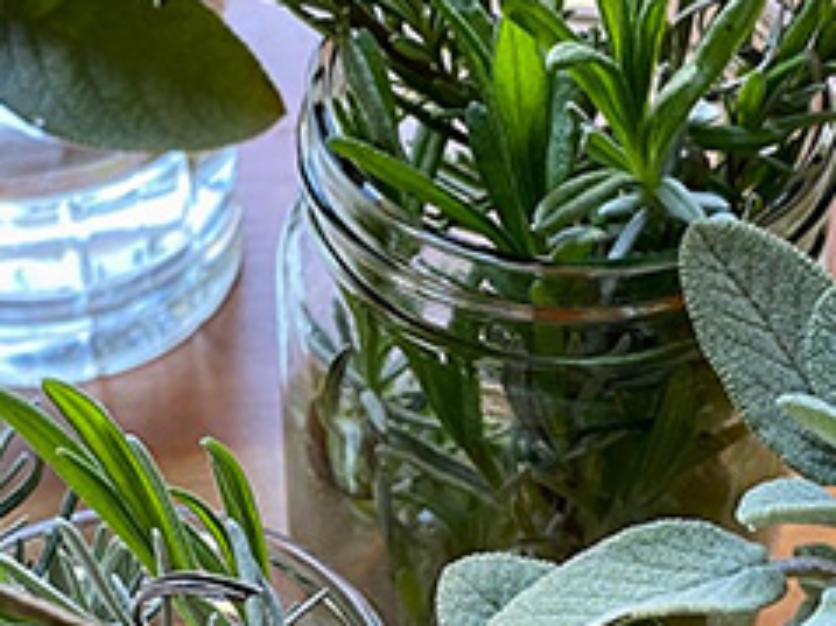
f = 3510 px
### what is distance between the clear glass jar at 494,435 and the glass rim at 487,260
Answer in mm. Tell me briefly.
approx 31 millimeters

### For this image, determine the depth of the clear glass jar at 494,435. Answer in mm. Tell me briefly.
Looks like 479 millimeters.

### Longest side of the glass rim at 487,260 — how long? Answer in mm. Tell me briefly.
It's about 70 millimeters long.

